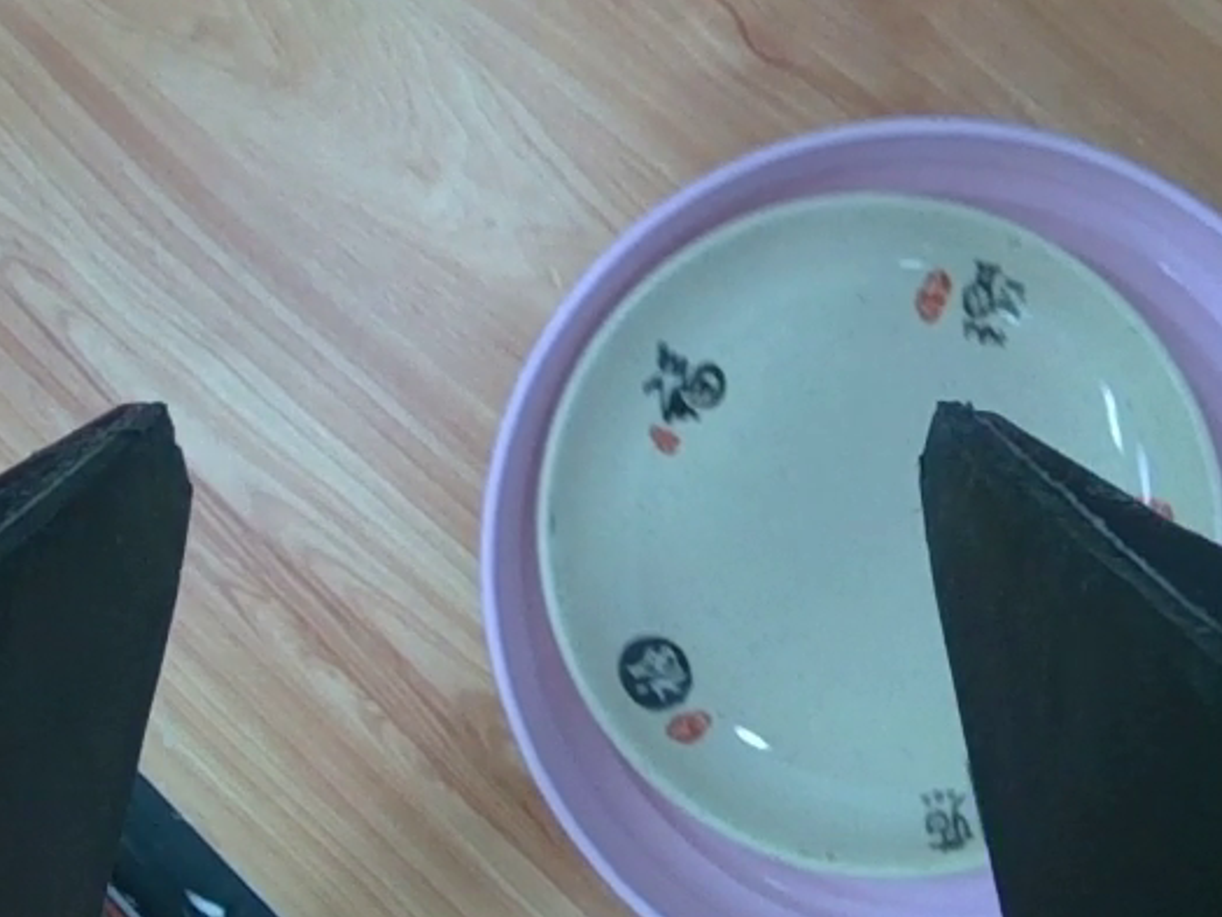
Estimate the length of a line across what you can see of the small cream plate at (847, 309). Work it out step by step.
Real span ≈ 15.2 cm
Opposite edges: (651, 782), (1052, 246)
Apparent span = √((1052 − 651)² + (782 − 246)²) = 669 px
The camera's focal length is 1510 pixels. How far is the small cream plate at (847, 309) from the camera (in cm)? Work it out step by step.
Depth = focal length × real span ÷ apparent span = 1510 × 15.2 ÷ 669 = 34.3 cm
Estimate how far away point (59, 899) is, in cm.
11.3
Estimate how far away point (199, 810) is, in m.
0.391
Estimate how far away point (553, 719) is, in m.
0.350
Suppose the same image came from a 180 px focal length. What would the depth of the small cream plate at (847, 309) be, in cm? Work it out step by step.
Depth = focal length × real span ÷ apparent span = 180 × 15.2 ÷ 669 = 4.1 cm
